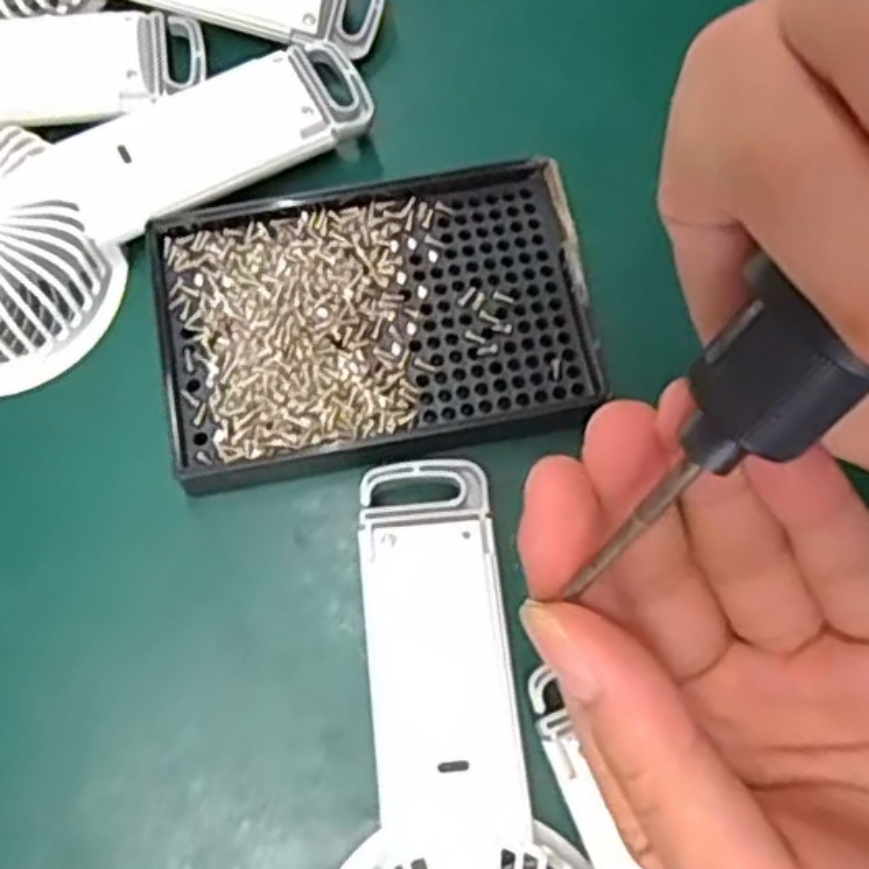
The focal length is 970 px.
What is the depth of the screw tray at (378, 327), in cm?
31.6
